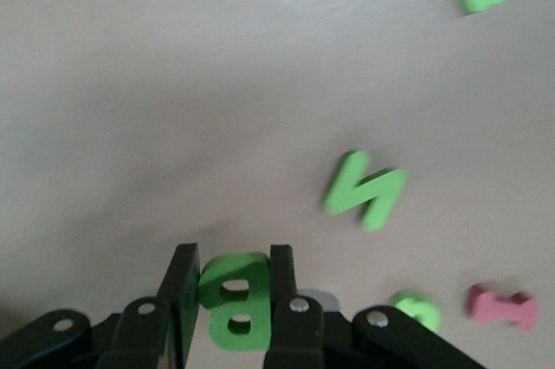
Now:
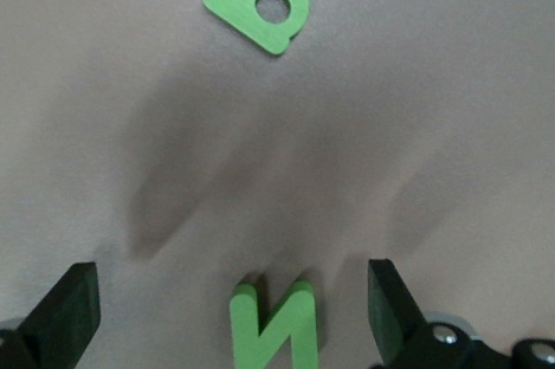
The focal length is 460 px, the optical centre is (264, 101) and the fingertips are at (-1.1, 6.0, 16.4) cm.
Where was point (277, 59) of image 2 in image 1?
[464, 16]
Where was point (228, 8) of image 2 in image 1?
out of view
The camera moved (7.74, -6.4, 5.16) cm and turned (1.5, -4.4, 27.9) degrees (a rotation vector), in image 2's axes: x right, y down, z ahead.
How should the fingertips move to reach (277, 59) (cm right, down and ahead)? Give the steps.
Match in image 1: (464, 16)
Lens distortion: small
Corrected for the turn = (464, 16) rotated by (-1.5, 4.4, -27.9) degrees = (442, -69)
Shift in x = 442 - 277 = 165 px
Pixels from centre = 442 - 264 = 178 px
Depth = (focal length * move right - pixels from centre * move ahead) / shift = (460 * 7.74 - 178 * 5.16) / 165 = (3560.4 - 918.48) / 165 = 2641.92 / 165 = 16.0 cm
Right of the camera = (x - centre x) * depth / focal length = (277 - 264) * 16.0 / 460 = 0.5 cm
Down from the camera = (y - centre y) * depth / focal length = (59 - 101) * 16.0 / 460 = -1.5 cm
Offset = (right, down, depth) - fingertips = (0.5, -1.5, 16.0) - (-1.1, 6.0, 16.4) = (1.6, -7.5, -0.4) cm
Between the fingers? no
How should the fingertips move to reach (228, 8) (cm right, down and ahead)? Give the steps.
Match in image 1: out of view, so can't triangulate
Depth ~ 14.9 cm
Right of the camera = (x - centre x) * depth / focal length = (228 - 264) * 14.9 / 460 = -1.2 cm
Down from the camera = (y - centre y) * depth / focal length = (8 - 101) * 14.9 / 460 = -3.0 cm
Offset = (right, down, depth) - fingertips = (-1.2, -3.0, 14.9) - (-1.1, 6.0, 16.4) = (-0.1, -9.0, -1.5) cm
Between the fingers? no
